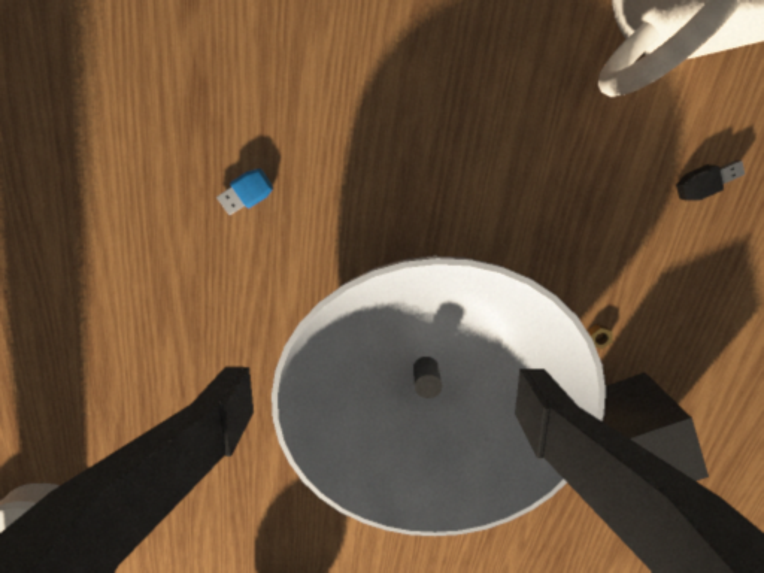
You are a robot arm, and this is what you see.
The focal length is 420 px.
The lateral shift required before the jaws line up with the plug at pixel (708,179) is 6.7 in to the right.
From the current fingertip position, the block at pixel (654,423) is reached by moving 6.1 in to the right, 2.3 in down and 2.4 in forward.
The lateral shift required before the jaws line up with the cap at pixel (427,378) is 1.0 in to the right.
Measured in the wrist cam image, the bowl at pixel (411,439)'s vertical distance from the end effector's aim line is 3.7 in down.
